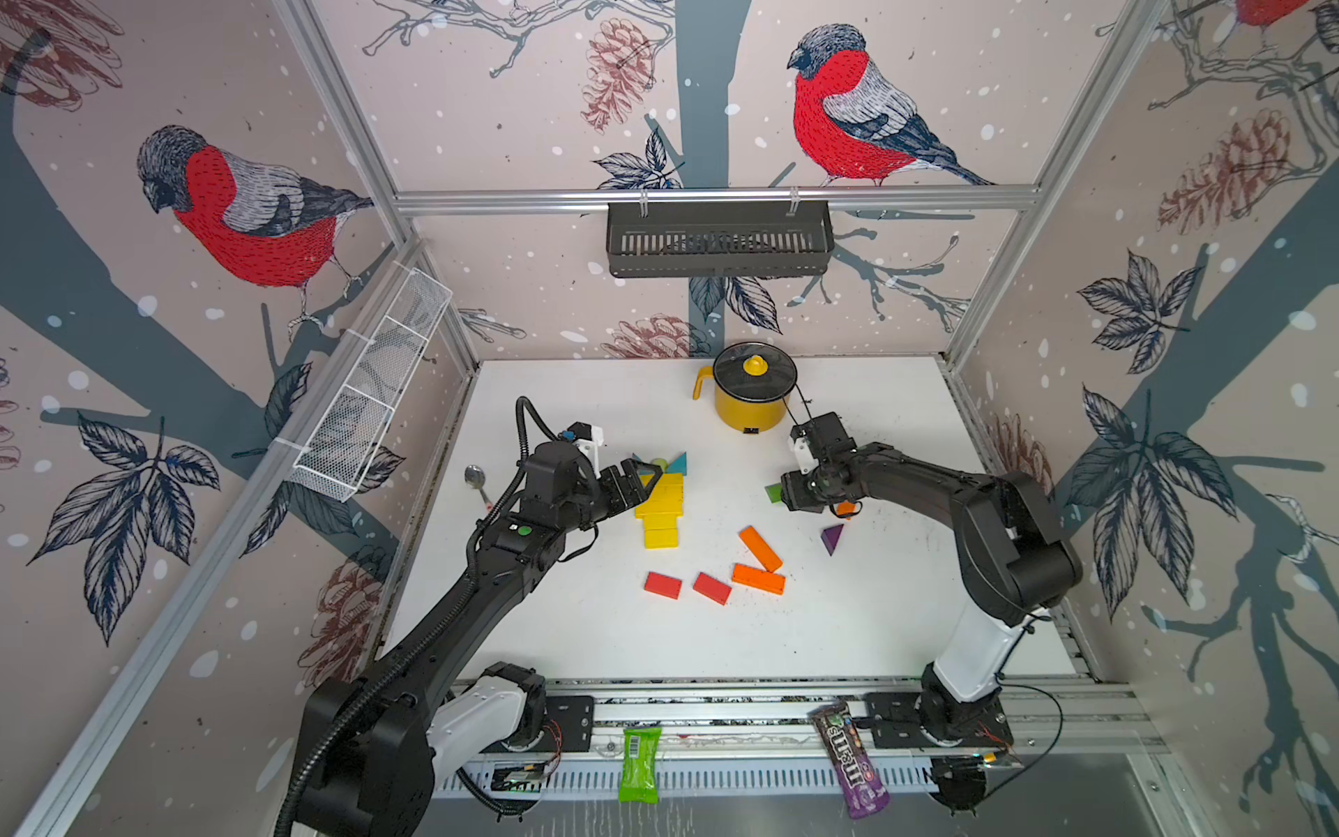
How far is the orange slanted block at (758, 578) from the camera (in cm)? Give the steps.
Edge pixels: (732, 570), (784, 586)
Actual size ≈ 9.2 cm
Size in the image = √((784 - 732)² + (586 - 570)²) = 54 px
Focal length ≈ 510 px
Distance from the camera = focal length × actual size / size in the image = 510 × 9.2 / 54 = 86.9 cm
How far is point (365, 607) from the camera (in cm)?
88.3
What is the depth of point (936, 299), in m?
1.148
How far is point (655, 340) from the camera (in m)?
1.233
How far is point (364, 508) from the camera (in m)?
0.891
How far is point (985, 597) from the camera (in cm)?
50.8
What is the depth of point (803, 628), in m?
0.839
